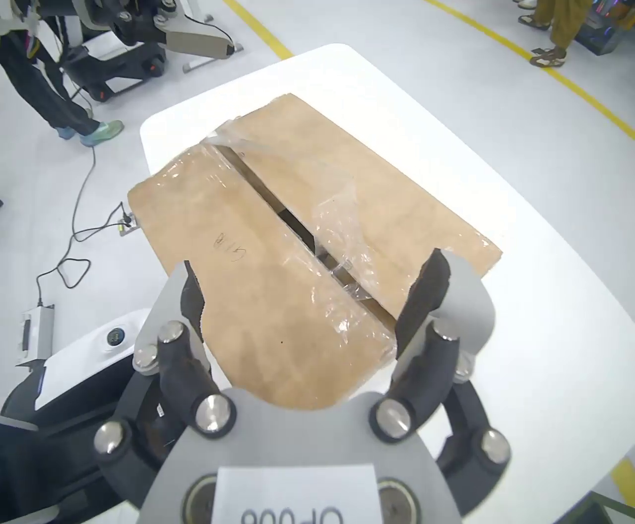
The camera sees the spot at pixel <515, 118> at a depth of 126.8 cm.
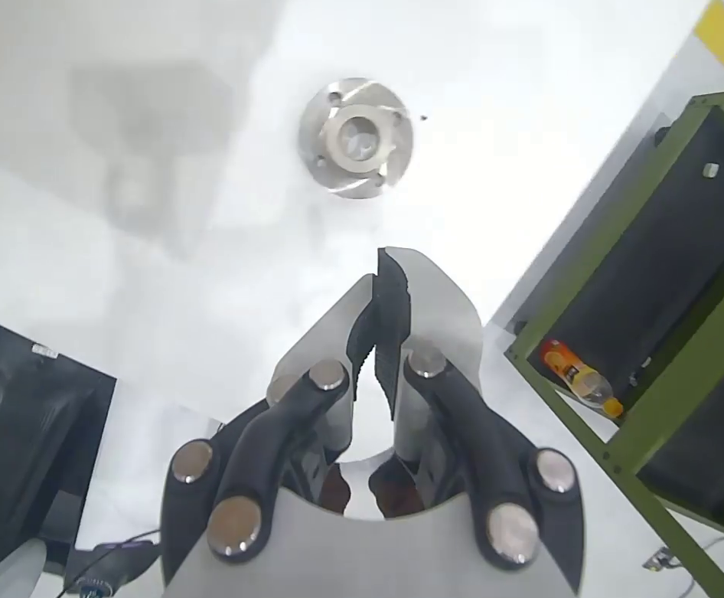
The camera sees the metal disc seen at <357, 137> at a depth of 16.5 cm.
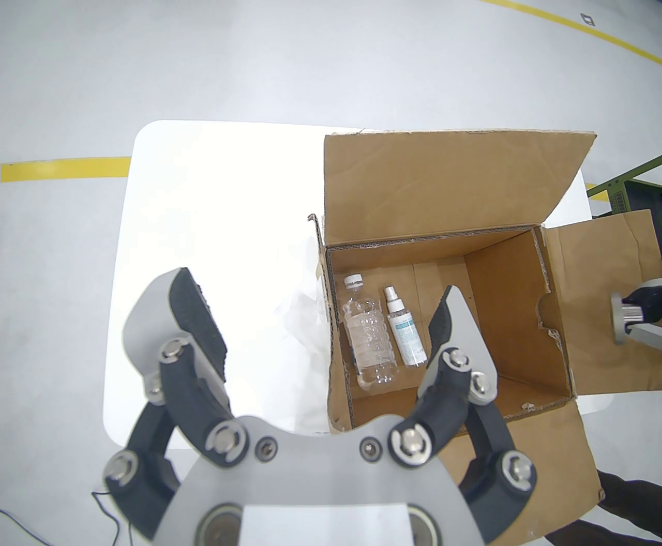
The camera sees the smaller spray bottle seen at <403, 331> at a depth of 41.2 cm.
